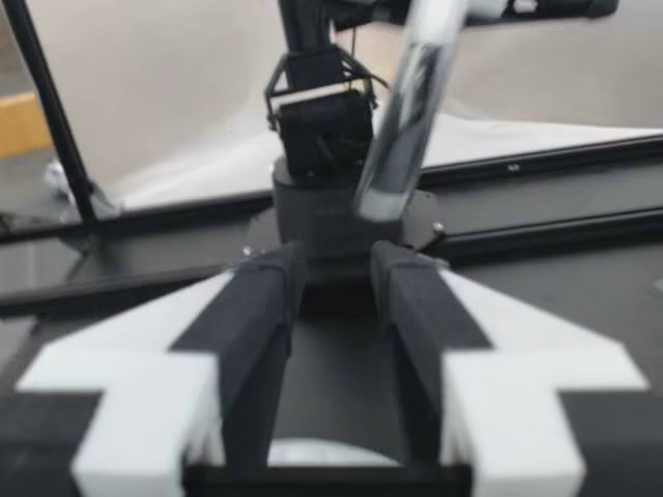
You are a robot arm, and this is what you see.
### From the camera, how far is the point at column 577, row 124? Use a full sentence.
The point at column 577, row 124 appears at a camera distance of 94.9cm.

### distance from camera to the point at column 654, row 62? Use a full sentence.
The range from the camera to the point at column 654, row 62 is 87.5cm.

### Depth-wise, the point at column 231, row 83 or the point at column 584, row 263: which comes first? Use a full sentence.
Between the point at column 231, row 83 and the point at column 584, row 263, the one that comes first in depth is the point at column 584, row 263.

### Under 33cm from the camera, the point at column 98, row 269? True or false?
false

